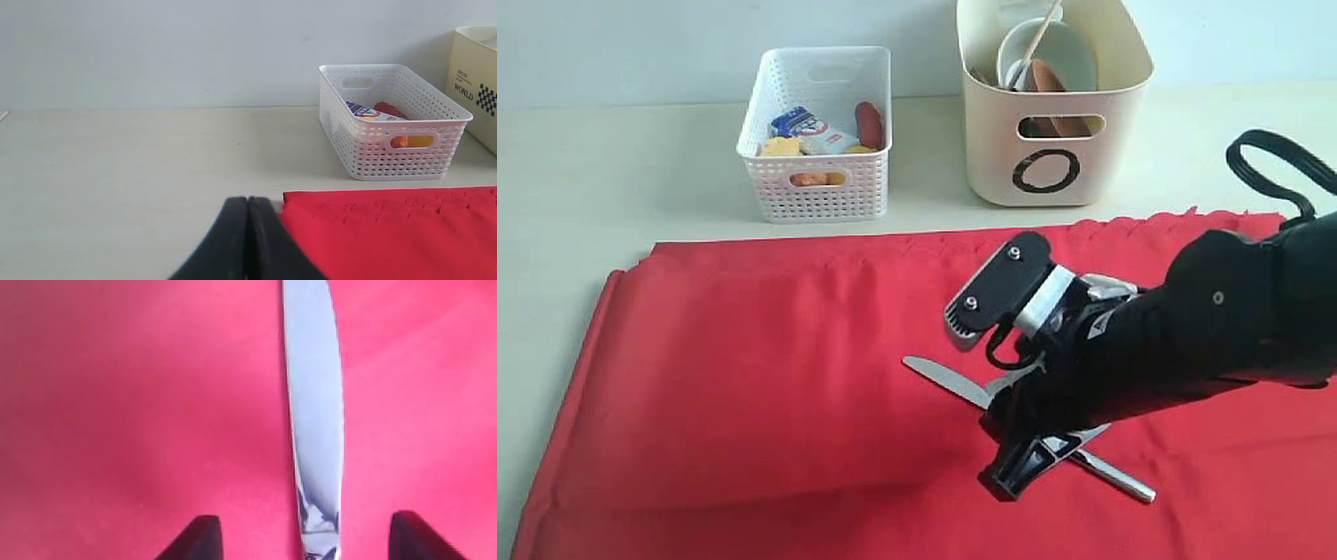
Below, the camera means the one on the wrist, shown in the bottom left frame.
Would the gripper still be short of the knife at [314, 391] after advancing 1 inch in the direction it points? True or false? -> True
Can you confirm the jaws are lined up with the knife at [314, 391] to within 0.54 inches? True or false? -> False
